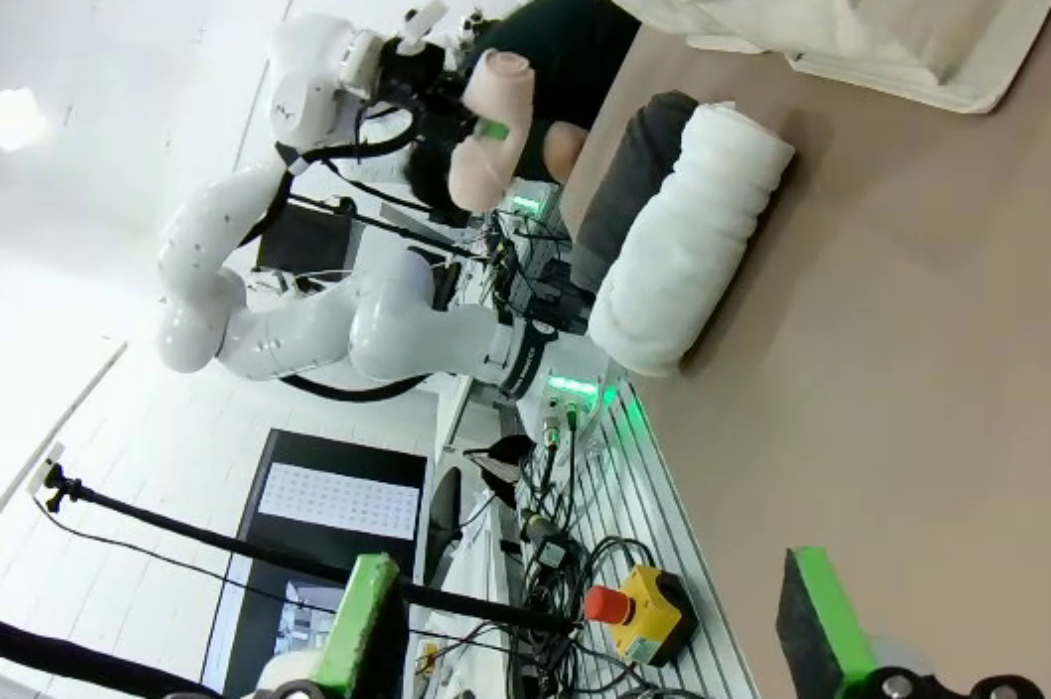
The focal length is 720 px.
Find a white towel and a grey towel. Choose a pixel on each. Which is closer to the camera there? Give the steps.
White towel: pixel (684, 231), depth ≈ 50.8 cm
Grey towel: pixel (624, 163), depth ≈ 68.0 cm
Comparison: 50.8 < 68.0
Answer: white towel
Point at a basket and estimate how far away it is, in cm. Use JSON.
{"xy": [902, 34], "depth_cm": 30.4}
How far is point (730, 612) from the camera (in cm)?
42.0
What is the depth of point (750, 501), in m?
0.440
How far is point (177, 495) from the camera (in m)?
3.061
